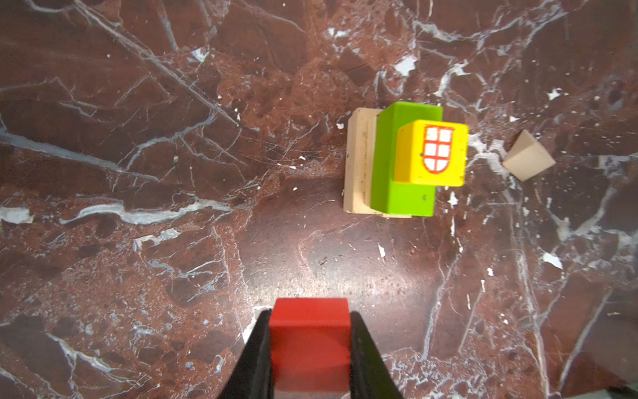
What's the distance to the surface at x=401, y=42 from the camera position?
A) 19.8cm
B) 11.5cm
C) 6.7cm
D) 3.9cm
A

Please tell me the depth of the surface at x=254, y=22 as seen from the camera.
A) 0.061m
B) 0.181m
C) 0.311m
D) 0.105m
B

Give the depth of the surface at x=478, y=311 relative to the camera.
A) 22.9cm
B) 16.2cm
A

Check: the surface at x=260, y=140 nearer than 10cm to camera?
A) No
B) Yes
A

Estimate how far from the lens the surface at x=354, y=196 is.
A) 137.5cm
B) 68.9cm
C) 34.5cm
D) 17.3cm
D

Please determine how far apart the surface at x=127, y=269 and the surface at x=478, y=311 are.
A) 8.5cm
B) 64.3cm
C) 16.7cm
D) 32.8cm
D

